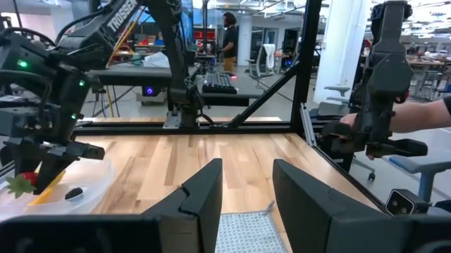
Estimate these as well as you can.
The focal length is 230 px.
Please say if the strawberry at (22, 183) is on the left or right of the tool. My answer: left.
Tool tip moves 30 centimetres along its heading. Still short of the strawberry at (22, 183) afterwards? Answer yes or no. no
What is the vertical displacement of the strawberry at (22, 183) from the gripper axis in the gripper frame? About 14.2 centimetres down.
